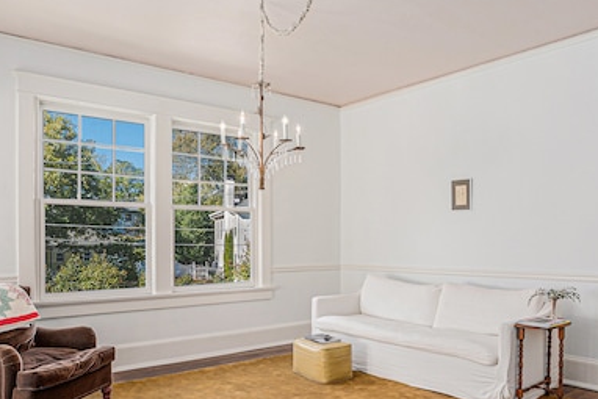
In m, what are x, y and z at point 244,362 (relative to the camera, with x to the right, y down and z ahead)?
(-0.52, 1.58, 4.94)

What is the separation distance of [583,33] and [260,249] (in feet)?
11.9

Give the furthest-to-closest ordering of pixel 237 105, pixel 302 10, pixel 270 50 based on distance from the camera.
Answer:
pixel 237 105 → pixel 270 50 → pixel 302 10

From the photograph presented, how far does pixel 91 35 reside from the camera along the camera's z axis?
4.41 m

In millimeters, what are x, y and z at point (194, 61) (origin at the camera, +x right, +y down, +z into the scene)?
(-961, -1264, 5040)

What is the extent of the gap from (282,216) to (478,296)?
244 cm

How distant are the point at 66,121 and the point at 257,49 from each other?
5.91 feet

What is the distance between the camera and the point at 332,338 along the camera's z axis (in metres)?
4.48

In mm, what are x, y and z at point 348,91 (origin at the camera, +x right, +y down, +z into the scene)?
(556, -1183, 5918)

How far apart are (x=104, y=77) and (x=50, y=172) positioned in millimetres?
981

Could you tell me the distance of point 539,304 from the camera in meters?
3.98

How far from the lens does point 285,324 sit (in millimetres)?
5869

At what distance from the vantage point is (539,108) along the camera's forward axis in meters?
4.53

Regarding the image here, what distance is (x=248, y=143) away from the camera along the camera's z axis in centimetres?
573

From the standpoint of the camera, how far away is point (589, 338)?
13.2ft

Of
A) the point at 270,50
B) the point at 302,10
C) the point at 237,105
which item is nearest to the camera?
the point at 302,10

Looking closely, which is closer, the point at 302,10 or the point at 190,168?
the point at 302,10

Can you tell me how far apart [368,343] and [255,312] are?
158cm

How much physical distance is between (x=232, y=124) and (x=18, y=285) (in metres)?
2.59

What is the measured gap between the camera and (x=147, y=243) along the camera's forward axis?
5.06 metres

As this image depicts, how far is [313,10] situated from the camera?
3.91m

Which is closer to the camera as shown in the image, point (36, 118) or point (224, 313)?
point (36, 118)

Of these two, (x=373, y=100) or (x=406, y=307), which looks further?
(x=373, y=100)
